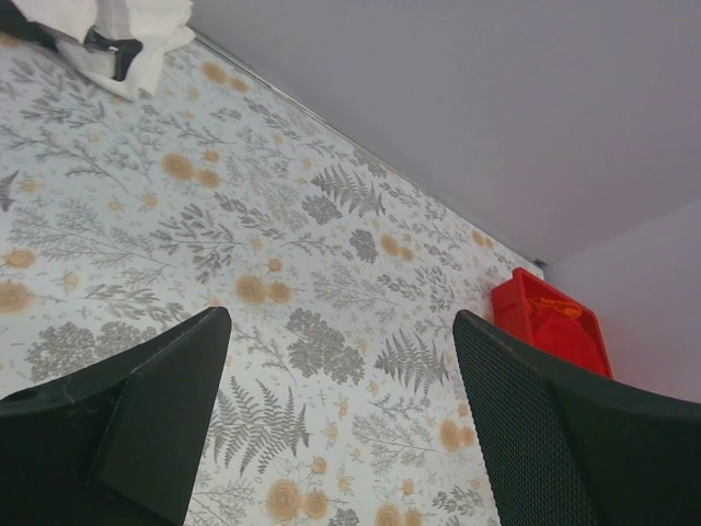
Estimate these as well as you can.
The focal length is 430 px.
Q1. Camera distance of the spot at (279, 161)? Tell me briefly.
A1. The spot at (279, 161) appears at a camera distance of 65.8cm.

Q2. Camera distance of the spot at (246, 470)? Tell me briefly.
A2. The spot at (246, 470) appears at a camera distance of 43.9cm.

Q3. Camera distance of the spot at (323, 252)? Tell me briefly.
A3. The spot at (323, 252) appears at a camera distance of 63.4cm.

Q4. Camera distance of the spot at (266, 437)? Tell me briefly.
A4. The spot at (266, 437) appears at a camera distance of 46.6cm.

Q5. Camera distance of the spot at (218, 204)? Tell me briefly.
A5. The spot at (218, 204) appears at a camera distance of 55.5cm.

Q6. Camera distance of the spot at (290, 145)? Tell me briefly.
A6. The spot at (290, 145) appears at a camera distance of 68.7cm.

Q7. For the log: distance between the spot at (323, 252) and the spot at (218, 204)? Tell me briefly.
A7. Taking depth into account, the spot at (323, 252) and the spot at (218, 204) are 16.6cm apart.

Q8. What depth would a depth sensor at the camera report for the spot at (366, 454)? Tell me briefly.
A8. The range from the camera to the spot at (366, 454) is 53.3cm.

